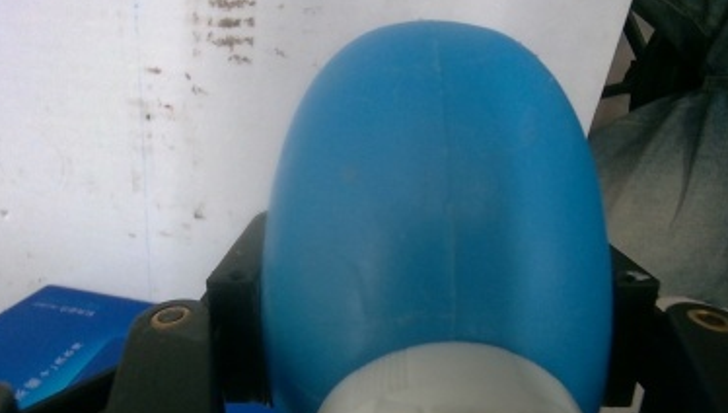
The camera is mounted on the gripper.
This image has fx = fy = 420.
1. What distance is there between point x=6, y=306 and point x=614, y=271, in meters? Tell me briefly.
0.451 meters or so.
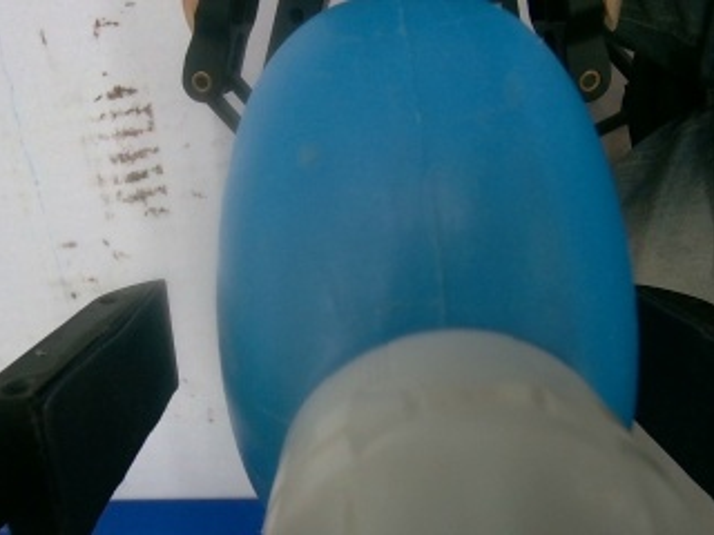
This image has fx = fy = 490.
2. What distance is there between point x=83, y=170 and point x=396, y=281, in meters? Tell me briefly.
0.267 meters or so.
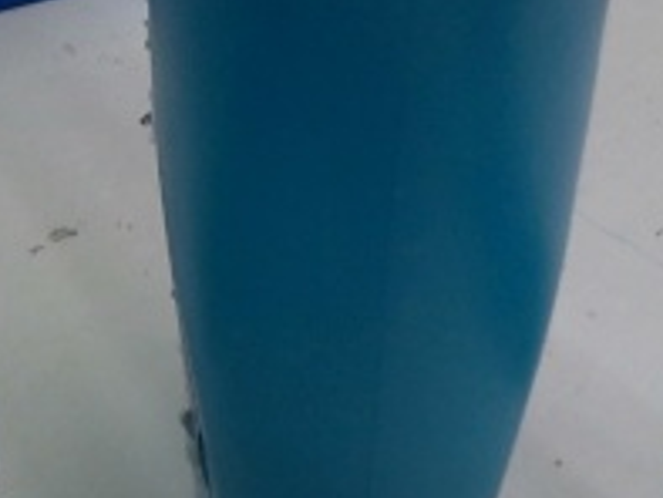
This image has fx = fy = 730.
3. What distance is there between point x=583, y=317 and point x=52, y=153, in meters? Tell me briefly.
0.188 meters or so.
